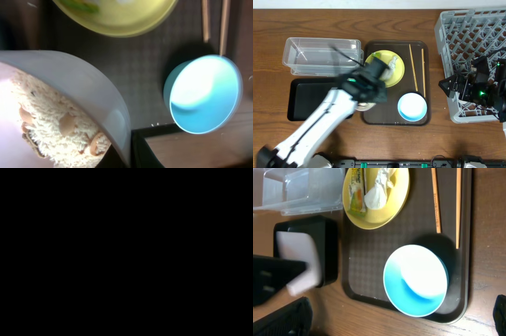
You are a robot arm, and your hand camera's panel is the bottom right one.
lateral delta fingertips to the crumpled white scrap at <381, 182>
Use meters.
Left by 0.038 meters
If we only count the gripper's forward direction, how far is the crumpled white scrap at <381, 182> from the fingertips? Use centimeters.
31.4 centimeters
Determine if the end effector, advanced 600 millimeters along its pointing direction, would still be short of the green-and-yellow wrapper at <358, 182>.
No
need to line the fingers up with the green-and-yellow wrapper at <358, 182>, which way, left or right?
Left
